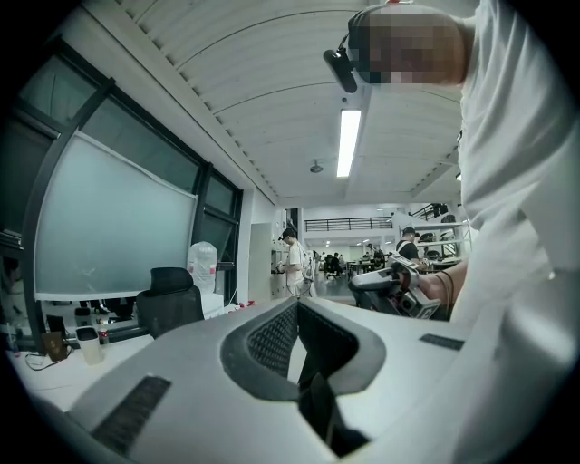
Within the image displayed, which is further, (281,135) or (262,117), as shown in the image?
(281,135)

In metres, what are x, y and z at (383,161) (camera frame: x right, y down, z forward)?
(1.683, -1.275, 2.100)

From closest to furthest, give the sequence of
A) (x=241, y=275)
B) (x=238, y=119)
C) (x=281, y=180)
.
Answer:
(x=238, y=119)
(x=241, y=275)
(x=281, y=180)

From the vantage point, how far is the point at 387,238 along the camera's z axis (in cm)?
440.4

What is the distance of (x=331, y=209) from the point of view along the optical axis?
15.668 ft

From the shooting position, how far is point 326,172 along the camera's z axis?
8.521ft

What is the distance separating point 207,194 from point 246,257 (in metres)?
1.250

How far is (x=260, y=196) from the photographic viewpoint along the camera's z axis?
2931mm

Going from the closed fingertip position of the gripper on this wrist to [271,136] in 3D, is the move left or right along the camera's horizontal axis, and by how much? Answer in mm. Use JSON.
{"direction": "left", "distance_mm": 309}

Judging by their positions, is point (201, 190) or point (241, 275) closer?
point (201, 190)

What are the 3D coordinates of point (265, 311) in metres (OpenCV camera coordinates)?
(-0.019, 0.055, 0.084)

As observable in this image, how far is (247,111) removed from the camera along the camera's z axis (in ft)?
4.244

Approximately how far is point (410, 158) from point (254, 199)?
311.2cm

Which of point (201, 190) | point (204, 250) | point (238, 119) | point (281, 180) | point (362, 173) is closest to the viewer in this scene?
point (204, 250)

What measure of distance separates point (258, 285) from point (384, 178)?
3370 mm

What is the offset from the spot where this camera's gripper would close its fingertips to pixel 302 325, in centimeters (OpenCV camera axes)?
(0.0, 2.4, -1.2)

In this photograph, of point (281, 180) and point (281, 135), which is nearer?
point (281, 135)

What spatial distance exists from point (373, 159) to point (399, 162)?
0.565m

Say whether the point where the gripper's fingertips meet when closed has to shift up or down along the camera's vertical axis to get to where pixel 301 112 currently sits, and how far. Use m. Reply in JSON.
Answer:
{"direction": "up", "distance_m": 1.481}

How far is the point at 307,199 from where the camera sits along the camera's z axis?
362.8 cm

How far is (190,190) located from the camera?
1638mm

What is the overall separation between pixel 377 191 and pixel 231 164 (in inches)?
135.79

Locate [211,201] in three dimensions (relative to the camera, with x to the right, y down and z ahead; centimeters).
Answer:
(-131.9, -47.6, 202.5)

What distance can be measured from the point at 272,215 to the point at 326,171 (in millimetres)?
1772

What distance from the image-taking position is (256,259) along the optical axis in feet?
7.532

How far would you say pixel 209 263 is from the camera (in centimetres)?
109.6

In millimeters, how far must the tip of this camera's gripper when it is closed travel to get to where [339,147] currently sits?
1814
